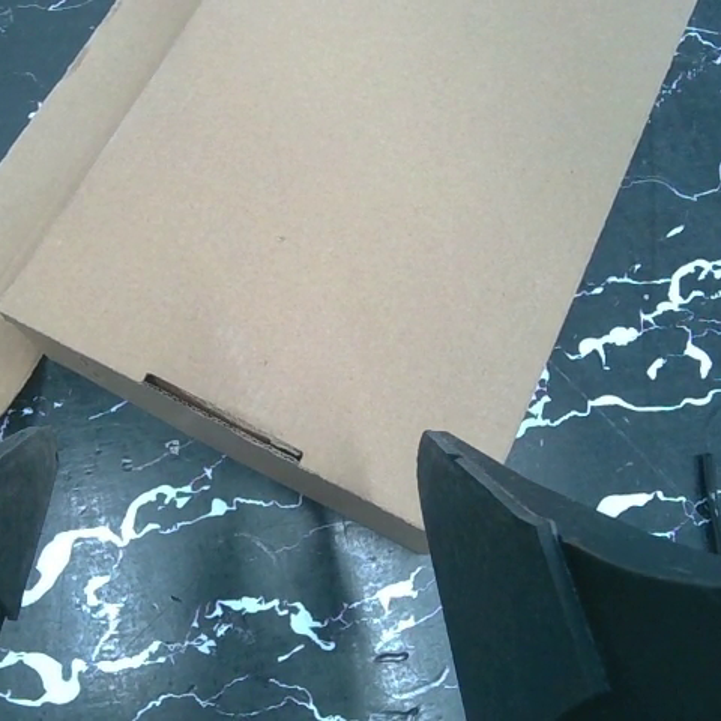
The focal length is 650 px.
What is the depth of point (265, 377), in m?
0.221
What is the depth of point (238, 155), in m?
0.245
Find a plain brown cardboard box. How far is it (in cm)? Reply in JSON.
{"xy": [284, 218], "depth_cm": 23.8}
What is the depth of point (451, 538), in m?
0.123
